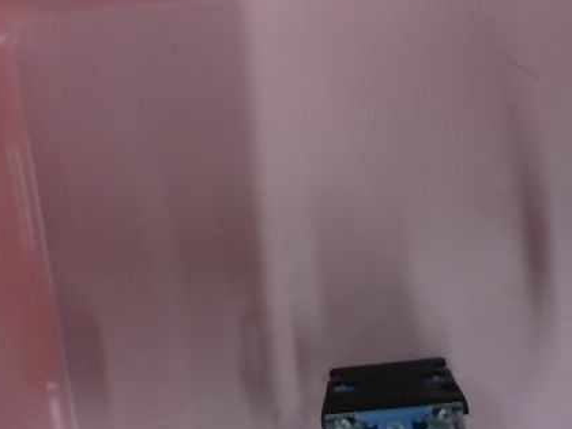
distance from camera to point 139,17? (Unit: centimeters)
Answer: 16.2
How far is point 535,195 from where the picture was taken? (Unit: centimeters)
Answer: 16.0
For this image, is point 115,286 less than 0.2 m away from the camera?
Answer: Yes.
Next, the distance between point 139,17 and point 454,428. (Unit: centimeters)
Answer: 12.6
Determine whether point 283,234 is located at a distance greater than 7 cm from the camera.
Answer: Yes.
